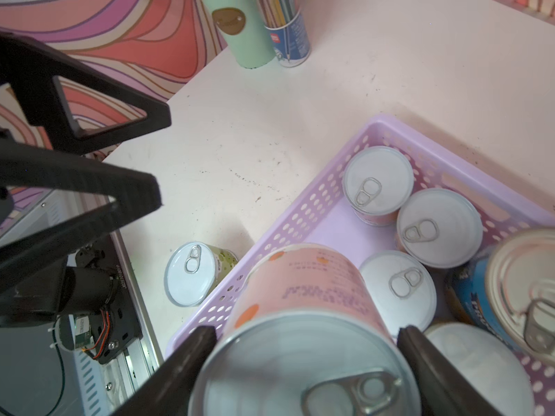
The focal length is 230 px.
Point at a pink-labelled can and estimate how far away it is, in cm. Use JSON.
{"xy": [378, 178], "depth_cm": 26.3}
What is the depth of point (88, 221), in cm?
9.7
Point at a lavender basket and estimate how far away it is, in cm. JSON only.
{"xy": [321, 220], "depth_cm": 32.6}
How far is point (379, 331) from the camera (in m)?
0.079
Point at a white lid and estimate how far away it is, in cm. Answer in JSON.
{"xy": [438, 217], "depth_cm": 23.6}
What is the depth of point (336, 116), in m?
0.378
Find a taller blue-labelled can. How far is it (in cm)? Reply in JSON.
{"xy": [547, 289], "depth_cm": 15.9}
